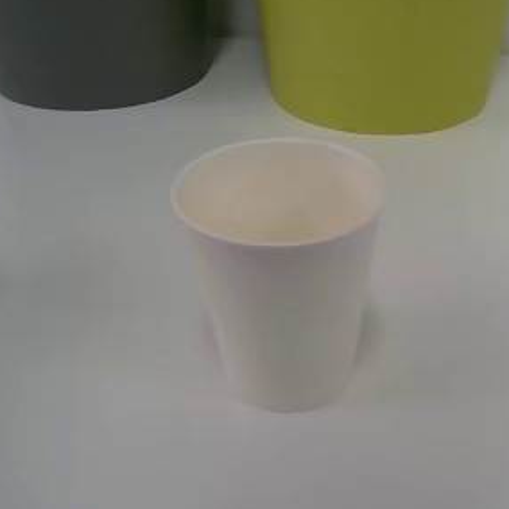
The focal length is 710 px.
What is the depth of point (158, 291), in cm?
32.3
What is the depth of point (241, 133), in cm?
45.3
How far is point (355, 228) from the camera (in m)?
0.21
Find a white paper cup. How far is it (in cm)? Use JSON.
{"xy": [284, 257], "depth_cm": 20.9}
